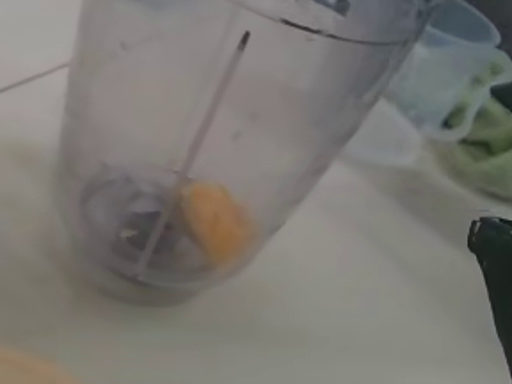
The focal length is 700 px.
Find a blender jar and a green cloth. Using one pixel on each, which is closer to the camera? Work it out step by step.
Blender jar: pixel (246, 32), depth ≈ 21.9 cm
Green cloth: pixel (507, 157), depth ≈ 50.4 cm
Depths: 21.9 < 50.4
Closer to the camera: blender jar
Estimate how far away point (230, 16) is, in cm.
21.7
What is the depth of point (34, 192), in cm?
34.7
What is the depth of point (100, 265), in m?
0.308
